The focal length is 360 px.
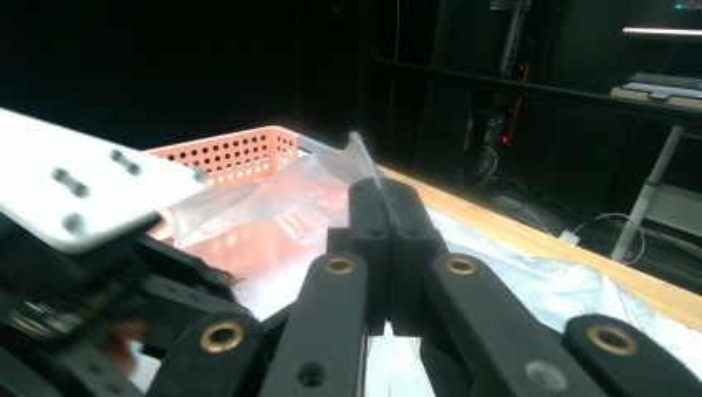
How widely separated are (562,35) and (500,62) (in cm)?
29.3

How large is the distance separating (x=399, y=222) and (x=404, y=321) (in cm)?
2.3

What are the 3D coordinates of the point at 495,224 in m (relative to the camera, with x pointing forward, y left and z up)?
(0.500, -0.203, -0.036)

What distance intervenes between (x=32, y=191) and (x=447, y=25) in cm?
158.0

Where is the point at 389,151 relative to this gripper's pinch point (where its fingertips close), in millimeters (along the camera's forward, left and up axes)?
(1539, -172, 221)

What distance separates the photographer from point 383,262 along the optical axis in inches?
3.24

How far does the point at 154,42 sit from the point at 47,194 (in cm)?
105.1

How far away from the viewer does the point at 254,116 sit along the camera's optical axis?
49.28 inches

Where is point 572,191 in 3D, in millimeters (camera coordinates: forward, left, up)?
(1689, -1046, 34)

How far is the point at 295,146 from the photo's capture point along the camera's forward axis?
0.518 m

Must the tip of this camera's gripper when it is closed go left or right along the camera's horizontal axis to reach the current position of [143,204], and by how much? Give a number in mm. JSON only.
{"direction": "left", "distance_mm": 75}

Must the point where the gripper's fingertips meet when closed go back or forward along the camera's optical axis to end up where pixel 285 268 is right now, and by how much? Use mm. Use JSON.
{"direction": "forward", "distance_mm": 246}

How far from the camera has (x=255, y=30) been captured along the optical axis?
3.832 feet

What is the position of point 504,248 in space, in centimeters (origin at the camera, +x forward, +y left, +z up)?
(41.5, -17.8, -5.9)

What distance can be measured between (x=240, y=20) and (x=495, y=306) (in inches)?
49.67

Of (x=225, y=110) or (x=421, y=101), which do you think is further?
(x=421, y=101)

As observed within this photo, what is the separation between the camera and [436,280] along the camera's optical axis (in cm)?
6.9

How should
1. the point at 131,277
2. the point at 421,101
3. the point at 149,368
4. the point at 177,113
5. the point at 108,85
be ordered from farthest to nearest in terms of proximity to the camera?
the point at 421,101 > the point at 177,113 > the point at 108,85 > the point at 149,368 > the point at 131,277

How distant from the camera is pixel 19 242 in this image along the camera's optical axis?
0.349ft

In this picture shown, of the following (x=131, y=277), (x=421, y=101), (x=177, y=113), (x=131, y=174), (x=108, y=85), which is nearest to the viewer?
(x=131, y=174)

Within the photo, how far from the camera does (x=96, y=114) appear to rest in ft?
3.007

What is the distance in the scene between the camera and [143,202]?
4.50 inches

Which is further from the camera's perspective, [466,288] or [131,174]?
[131,174]

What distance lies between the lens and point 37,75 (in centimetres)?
81.1

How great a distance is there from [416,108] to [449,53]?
0.264 m

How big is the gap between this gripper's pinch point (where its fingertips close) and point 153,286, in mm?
107

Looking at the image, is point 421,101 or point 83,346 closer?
point 83,346
